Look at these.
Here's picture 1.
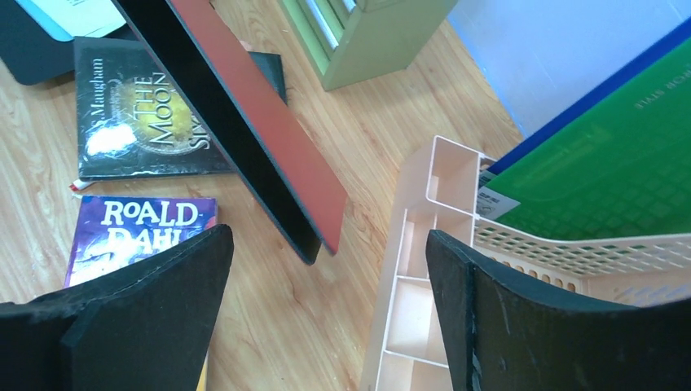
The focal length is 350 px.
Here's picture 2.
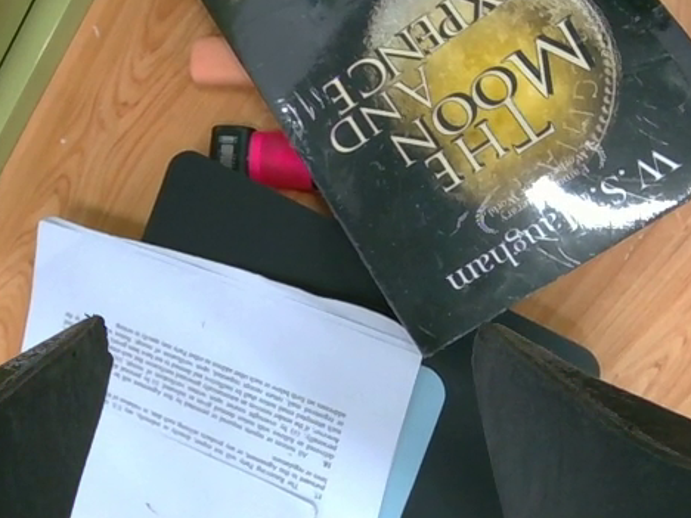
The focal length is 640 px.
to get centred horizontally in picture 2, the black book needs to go left.
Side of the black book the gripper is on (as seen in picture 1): right
